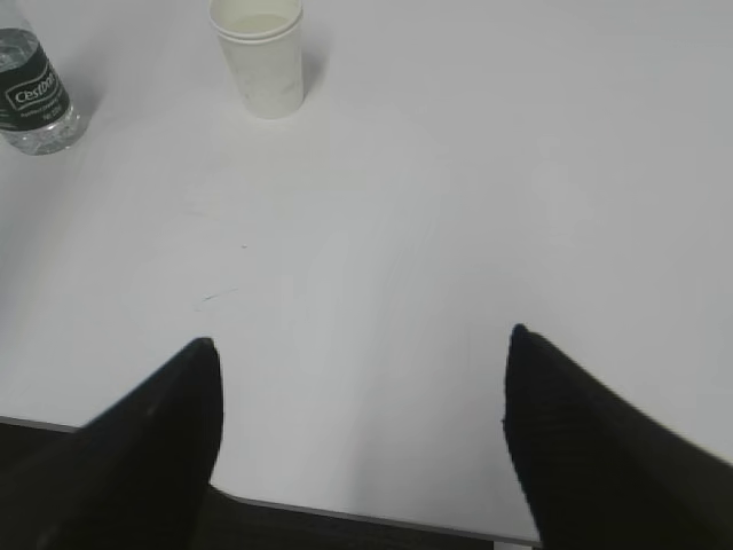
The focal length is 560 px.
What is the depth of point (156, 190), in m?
0.442
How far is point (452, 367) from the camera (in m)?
0.354
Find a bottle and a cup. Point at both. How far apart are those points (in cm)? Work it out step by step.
Bottle: pixel (34, 96), depth ≈ 40.9 cm
Cup: pixel (261, 52), depth ≈ 42.0 cm
Offset in the image plane ≈ 16.5 cm
Depth offset = 42.0 - 40.9 = 1.1 cm
Total distance = √(offset in the image plane² + depth offset²) = √(16.5² + 1.1²) = 16.5 cm
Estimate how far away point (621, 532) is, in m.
0.074
